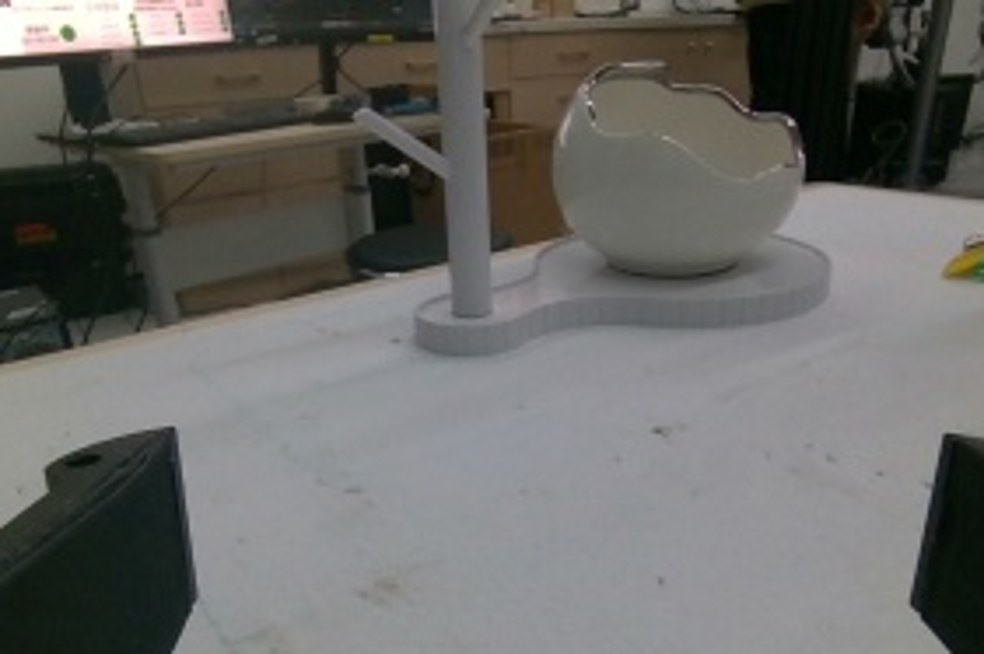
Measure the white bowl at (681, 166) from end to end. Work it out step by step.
Actual size ≈ 12.4 cm
Endpoints: (563, 133), (778, 225)
Size in pixels = sqrt((778 - 563)^2 + (225 - 133)^2) = 234 px
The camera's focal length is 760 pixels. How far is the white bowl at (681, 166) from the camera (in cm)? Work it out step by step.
Distance = focal length * actual size / size in pixels = 760 * 12.4 / 234 = 40.3 cm
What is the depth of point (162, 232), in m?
1.74
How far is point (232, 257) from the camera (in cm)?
189.4
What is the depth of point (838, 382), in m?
0.32
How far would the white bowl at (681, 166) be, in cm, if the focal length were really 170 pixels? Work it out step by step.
Distance = focal length * actual size / size in pixels = 170 * 12.4 / 234 = 9.0 cm
